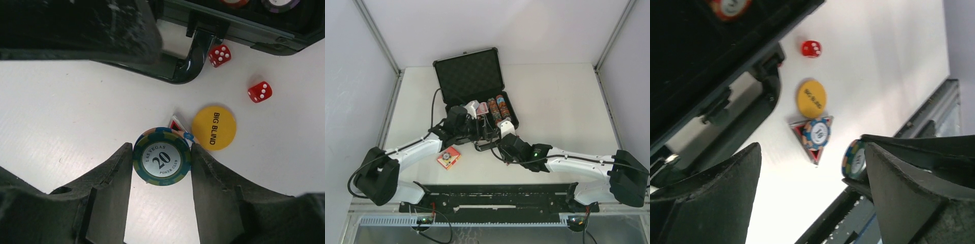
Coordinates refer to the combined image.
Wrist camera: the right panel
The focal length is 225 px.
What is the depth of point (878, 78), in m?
0.389
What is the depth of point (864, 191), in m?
0.193
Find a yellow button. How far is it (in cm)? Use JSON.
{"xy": [811, 98], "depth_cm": 28.6}
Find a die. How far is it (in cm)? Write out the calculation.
Pixel: (811, 48)
Endpoints: (800, 49), (821, 49)
Size in the image = 821 − 800 = 21 px
True size ≈ 2.5 cm
Depth = focal length × true size / size in the image = 225 × 2.5 / 21 = 26.8 cm
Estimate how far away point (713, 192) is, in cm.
7.9
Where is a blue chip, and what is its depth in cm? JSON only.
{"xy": [817, 132], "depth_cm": 28.1}
